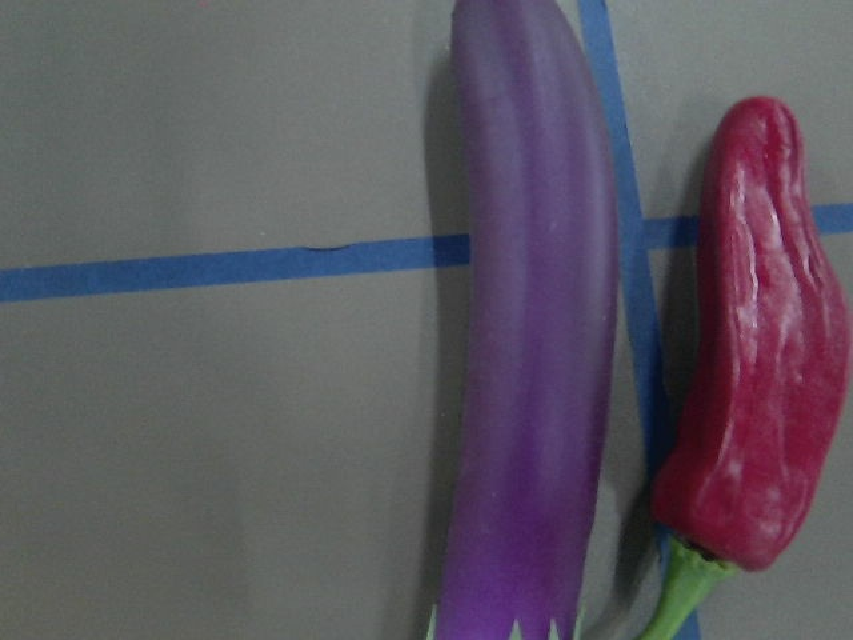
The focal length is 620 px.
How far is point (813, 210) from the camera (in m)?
0.204
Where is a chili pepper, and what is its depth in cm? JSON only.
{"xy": [736, 483], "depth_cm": 16.0}
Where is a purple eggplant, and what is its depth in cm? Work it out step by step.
Location: (537, 152)
Opposite edges: (470, 319), (613, 323)
Apparent size = √((613 - 470)² + (323 - 319)²) = 143 px
Real size ≈ 3.8 cm
Depth = focal length · real size / apparent size = 620 · 3.8 / 143 = 16.5 cm
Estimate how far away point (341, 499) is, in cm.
18.5
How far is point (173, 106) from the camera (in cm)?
19.7
